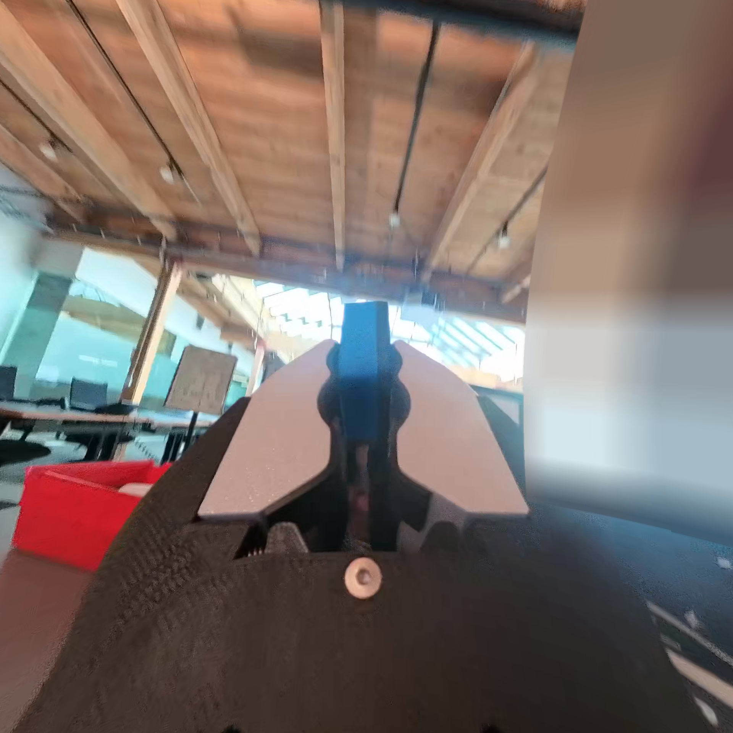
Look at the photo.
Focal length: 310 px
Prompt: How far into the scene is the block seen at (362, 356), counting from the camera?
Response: 11.5 cm

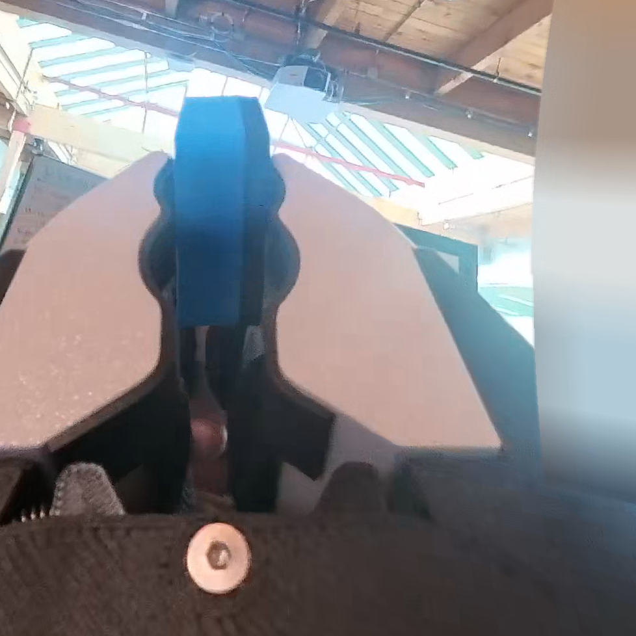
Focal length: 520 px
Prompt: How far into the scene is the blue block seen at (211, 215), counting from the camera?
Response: 10.8 cm

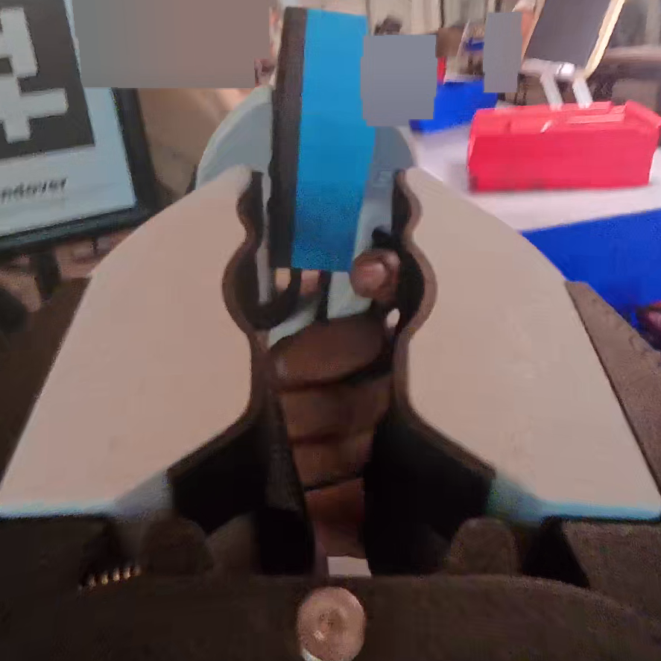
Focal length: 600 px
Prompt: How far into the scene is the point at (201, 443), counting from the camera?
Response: 7.3 cm

